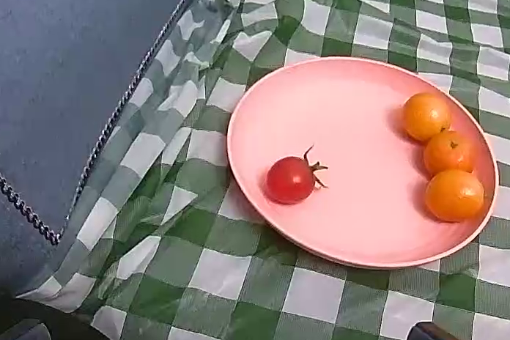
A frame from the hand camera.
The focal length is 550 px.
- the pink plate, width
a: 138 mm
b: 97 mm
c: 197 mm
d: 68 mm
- c: 197 mm
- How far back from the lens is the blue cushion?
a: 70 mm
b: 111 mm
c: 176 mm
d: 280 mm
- d: 280 mm
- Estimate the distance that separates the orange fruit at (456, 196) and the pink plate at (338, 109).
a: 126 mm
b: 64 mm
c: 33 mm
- a: 126 mm
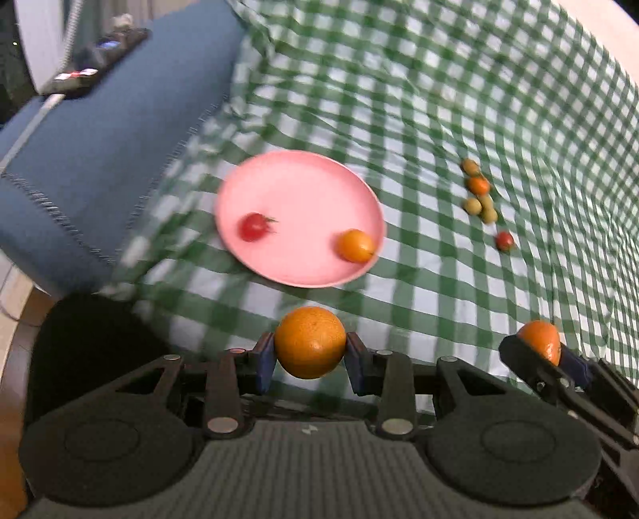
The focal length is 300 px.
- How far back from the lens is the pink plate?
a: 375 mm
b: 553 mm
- a: 375 mm
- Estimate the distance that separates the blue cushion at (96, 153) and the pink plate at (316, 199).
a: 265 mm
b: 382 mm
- a: 265 mm
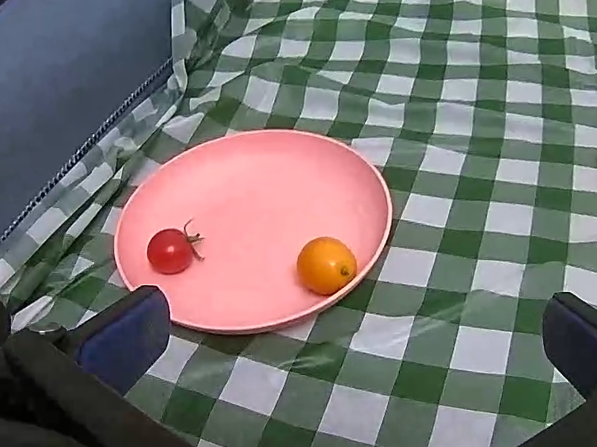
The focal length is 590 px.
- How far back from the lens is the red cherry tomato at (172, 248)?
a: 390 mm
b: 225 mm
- a: 390 mm
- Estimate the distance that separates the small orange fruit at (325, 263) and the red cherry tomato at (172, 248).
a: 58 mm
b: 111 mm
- b: 111 mm
